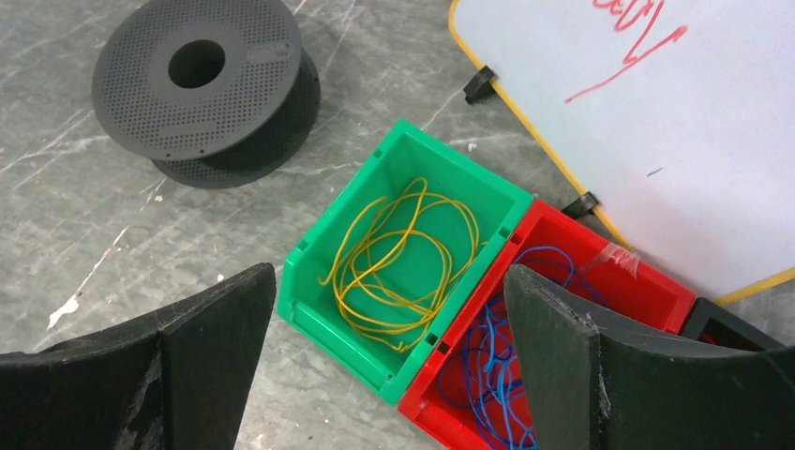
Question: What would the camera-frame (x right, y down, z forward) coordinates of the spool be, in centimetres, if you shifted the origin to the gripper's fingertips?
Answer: (-17.3, -13.8, 21.3)

